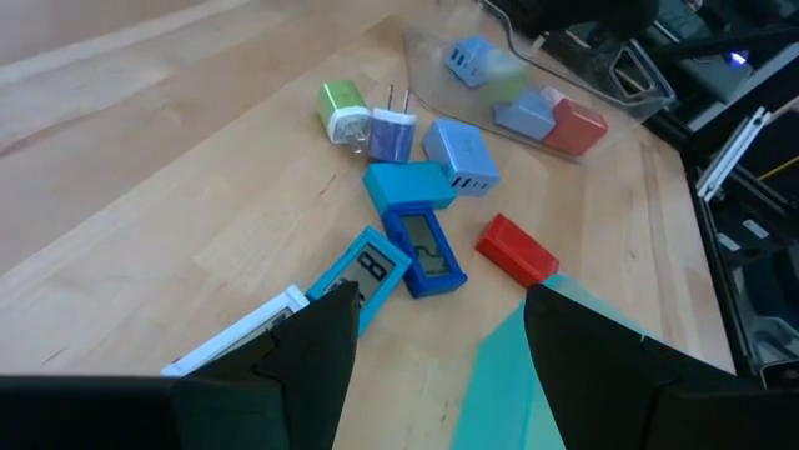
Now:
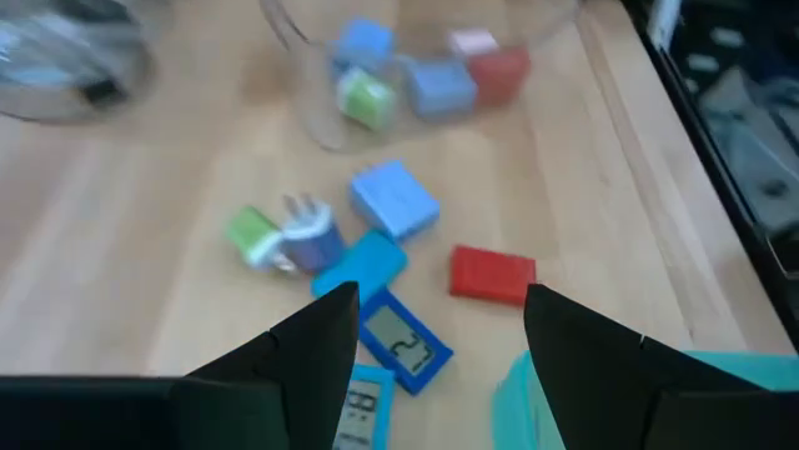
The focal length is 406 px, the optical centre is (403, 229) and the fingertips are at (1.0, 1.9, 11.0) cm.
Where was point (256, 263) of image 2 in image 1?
[336, 121]
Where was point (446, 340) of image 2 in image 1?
[464, 268]
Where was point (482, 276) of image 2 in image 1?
[511, 245]
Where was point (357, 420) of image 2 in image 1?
[362, 278]
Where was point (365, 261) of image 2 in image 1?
[419, 177]
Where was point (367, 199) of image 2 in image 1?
[443, 137]
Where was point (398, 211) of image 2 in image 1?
[465, 159]
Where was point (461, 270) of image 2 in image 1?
[496, 231]
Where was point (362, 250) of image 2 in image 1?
[421, 168]
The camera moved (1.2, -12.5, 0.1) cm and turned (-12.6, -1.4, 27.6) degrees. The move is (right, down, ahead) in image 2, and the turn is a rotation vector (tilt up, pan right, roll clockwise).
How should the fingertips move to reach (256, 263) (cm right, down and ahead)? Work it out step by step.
Same point in image 1: (336, 121)
Lens distortion: small
Without the rotation = (336, 121) rotated by (12.6, 1.4, -27.6) degrees = (274, 68)
Shift in y = 68 - 263 = -195 px
Pixels from centre = 68 - 229 = -161 px
Depth = (focal length * move down - pixels from centre * move ahead) / shift = (406 * (-12.5) - (-161) * 0.1) / (-195) = (-5075 - (-16.1)) / (-195) = -5058.9 / (-195) = 25.9 cm
Right of the camera = (x - centre x) * depth / focal length = (256 - 403) * 25.9 / 406 = -9.4 cm
Down from the camera = (y - centre y) * depth / focal length = (263 - 229) * 25.9 / 406 = 2.2 cm
From the fingertips = (right, down, depth) - fingertips = (-9.4, 2.2, 25.9) - (1.0, 1.9, 11.0) = (-10.4, 0.3, 14.9) cm
Between the fingers? no
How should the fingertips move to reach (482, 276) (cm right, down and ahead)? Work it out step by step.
Same point in image 1: (511, 245)
Lens distortion: small
Without the rotation = (511, 245) rotated by (12.6, 1.4, -27.6) degrees = (498, 101)
Shift in y = 101 - 276 = -175 px
Pixels from centre = 101 - 229 = -128 px
Depth = (focal length * move down - pixels from centre * move ahead) / shift = (406 * (-12.5) - (-128) * 0.1) / (-175) = (-5075 - (-12.8)) / (-175) = -5062.2 / (-175) = 28.9 cm
Right of the camera = (x - centre x) * depth / focal length = (482 - 403) * 28.9 / 406 = 5.6 cm
Down from the camera = (y - centre y) * depth / focal length = (276 - 229) * 28.9 / 406 = 3.3 cm
From the fingertips = (right, down, depth) - fingertips = (5.6, 3.3, 28.9) - (1.0, 1.9, 11.0) = (4.6, 1.4, 17.9) cm
Between the fingers? no
